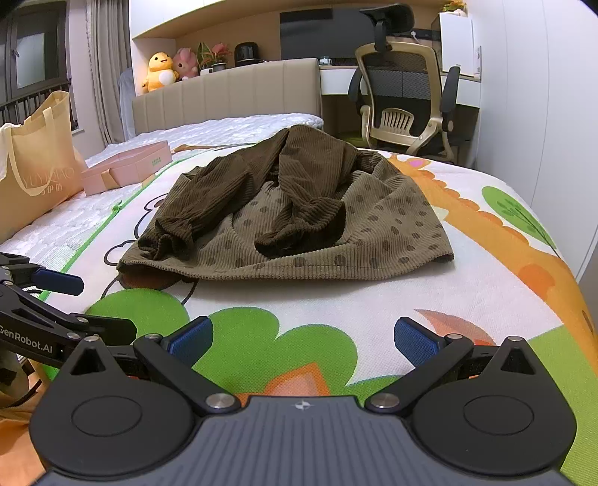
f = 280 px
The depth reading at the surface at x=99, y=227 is 0.351 m.
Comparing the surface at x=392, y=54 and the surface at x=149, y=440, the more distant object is the surface at x=392, y=54.
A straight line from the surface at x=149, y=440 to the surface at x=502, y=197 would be 0.490 m long.
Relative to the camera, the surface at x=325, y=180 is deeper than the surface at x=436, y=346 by 0.222 m.
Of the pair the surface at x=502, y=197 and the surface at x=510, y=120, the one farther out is the surface at x=510, y=120.
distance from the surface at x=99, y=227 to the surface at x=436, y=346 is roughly 0.461 m
